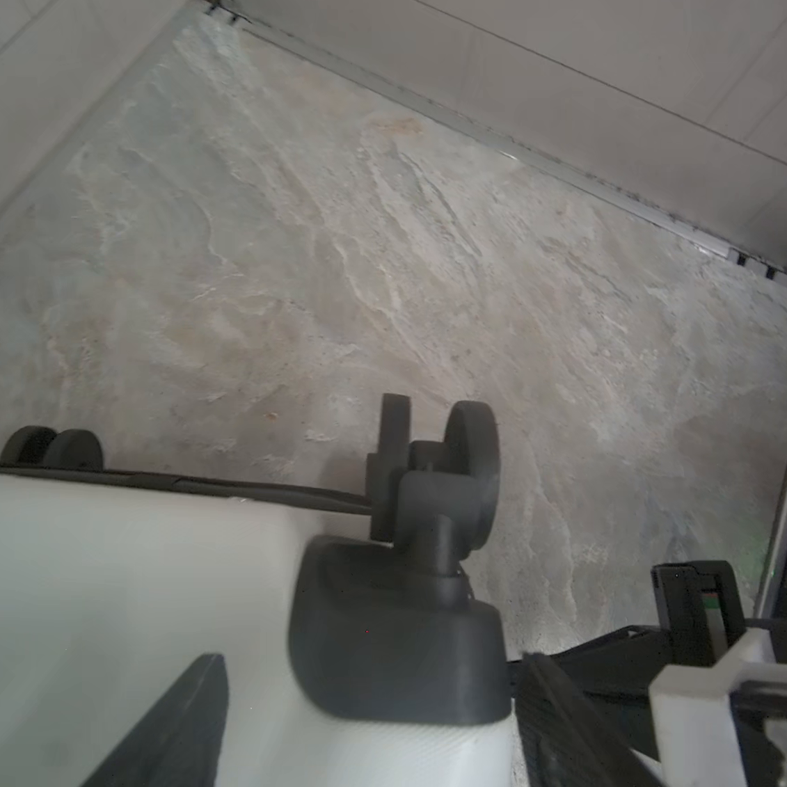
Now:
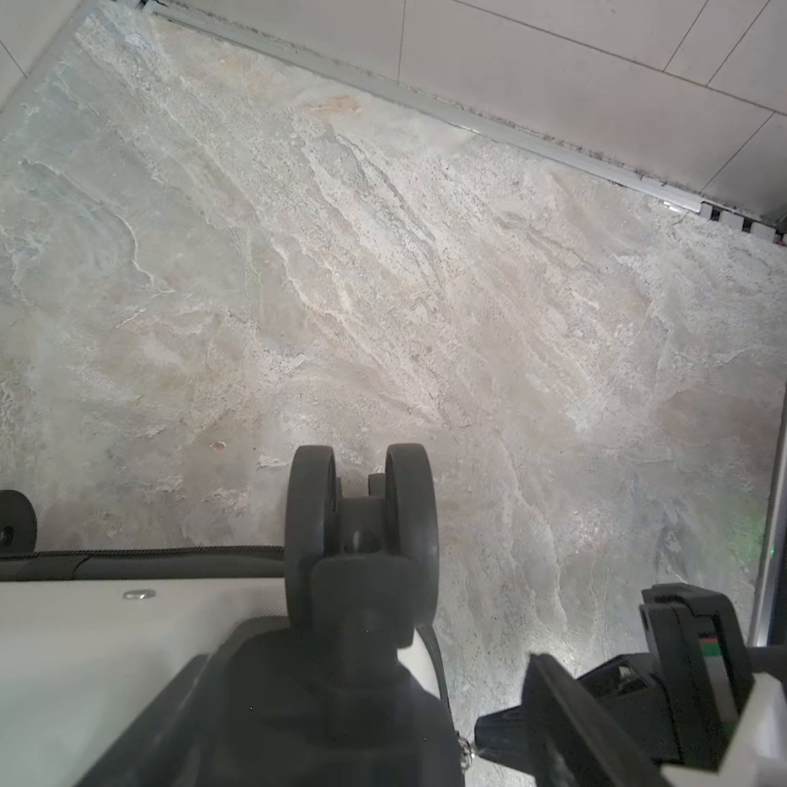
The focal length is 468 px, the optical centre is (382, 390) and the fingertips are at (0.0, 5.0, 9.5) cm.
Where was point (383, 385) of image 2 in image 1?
[424, 379]
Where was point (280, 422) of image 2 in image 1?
[328, 402]
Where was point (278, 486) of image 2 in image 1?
[322, 458]
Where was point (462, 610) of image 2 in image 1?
[481, 589]
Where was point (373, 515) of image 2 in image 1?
[441, 453]
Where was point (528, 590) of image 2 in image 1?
[543, 579]
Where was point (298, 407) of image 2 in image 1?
[345, 390]
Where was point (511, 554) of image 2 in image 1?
[529, 545]
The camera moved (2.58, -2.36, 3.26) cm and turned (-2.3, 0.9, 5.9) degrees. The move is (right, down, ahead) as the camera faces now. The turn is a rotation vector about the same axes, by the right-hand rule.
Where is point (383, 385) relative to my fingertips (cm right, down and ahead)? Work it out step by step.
In image 1: (424, 379)
Lens distortion: small
Without the rotation = (424, 379) rotated by (2.3, -0.9, -5.9) degrees = (414, 356)
Shift in x = 414 − 383 = 31 px
Pixels from centre = 414 − 382 = 32 px
Depth = (focal length × move right − pixels from centre × move ahead) ÷ shift = (468 × 2.58 − 32 × 3.26) ÷ 31 = (1207.44 − 104.32) ÷ 31 = 1103.12 ÷ 31 = 35.6 cm
Right of the camera = (x − centre x) × depth ÷ focal length = (383 − 382) × 35.6 ÷ 468 = 0.1 cm
Down from the camera = (y − centre y) × depth ÷ focal length = (385 − 390) × 35.6 ÷ 468 = -0.4 cm
Offset = (right, down, depth) − fingertips = (0.1, -0.4, 35.6) − (0.0, 5.0, 9.5) = (0.1, -5.4, 26.1) cm
Between the fingers? no
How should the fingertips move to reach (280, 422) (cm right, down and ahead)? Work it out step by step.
In image 1: (328, 402)
Lens distortion: small
Without the rotation = (328, 402) rotated by (2.3, -0.9, -5.9) degrees = (321, 389)
Shift in x = 321 − 280 = 41 px
Pixels from centre = 321 − 382 = -61 px
Depth = (focal length × move right − pixels from centre × move ahead) ÷ shift = (468 × 2.58 − (-61) × 3.26) ÷ 41 = (1207.44 − (-198.86)) ÷ 41 = 1406.3 ÷ 41 = 34.3 cm
Right of the camera ≈ -7.5 cm
Down from the camera ≈ 2.2 cm
Offset = (right, down, depth) − fingertips = (-7.5, 2.2, 34.3) − (0.0, 5.0, 9.5) = (-7.5, -2.8, 24.8) cm
Between the fingers? no
